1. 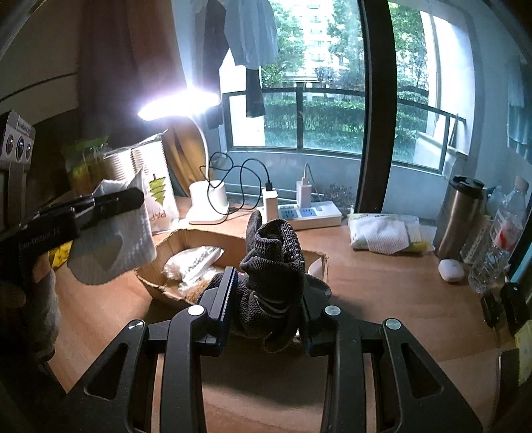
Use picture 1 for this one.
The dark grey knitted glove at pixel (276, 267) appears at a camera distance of nine centimetres.
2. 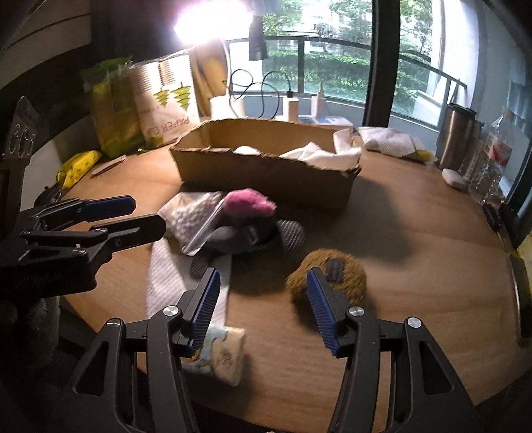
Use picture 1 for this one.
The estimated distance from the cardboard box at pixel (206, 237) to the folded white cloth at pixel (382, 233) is thirty-three centimetres.
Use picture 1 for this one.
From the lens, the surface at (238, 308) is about ten centimetres away.
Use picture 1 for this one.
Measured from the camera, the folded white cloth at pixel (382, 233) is thirty-five centimetres away.
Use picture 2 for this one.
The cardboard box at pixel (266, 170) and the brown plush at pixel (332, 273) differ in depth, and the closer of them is the brown plush.
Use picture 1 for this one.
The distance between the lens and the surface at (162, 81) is thirty-seven centimetres.
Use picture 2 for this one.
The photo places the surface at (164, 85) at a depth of thirty-six centimetres.
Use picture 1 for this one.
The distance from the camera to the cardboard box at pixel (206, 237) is thirty-four centimetres.
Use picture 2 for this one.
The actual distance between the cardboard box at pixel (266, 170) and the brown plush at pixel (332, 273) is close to fourteen centimetres.
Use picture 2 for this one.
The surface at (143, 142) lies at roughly forty-four centimetres from the camera.
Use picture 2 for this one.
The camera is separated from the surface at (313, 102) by forty-seven centimetres.
